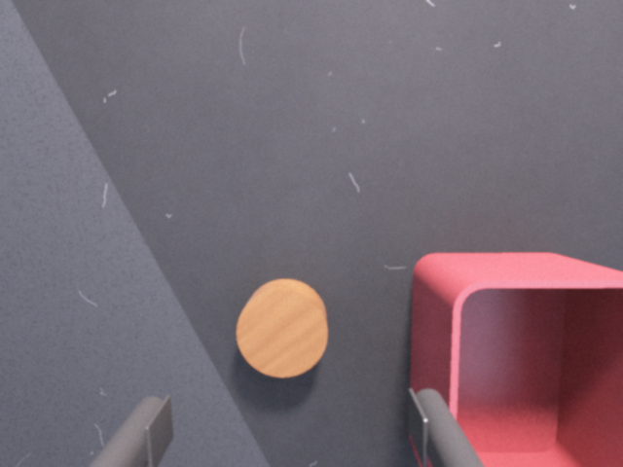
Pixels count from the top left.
- the point at (202, 232) lateral displacement relative to the gripper: left by 5.5 cm
- required lateral move for the point at (253, 272): left
- L/R offset from the jaws to the cylinder: left by 0.7 cm
- the bin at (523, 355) approach depth from the gripper tips: 8.2 cm
- distance from fingertips to the point at (250, 392): 10.2 cm
